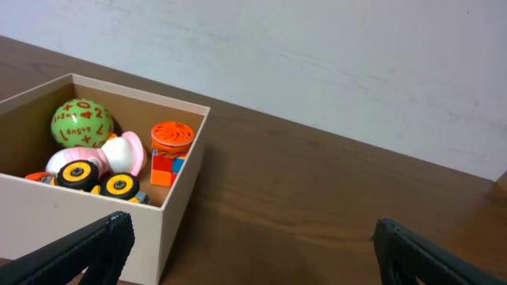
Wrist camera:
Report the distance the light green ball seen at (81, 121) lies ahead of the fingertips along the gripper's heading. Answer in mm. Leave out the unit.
199
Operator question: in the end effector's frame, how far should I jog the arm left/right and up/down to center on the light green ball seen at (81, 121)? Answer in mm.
left by 193, then down by 28
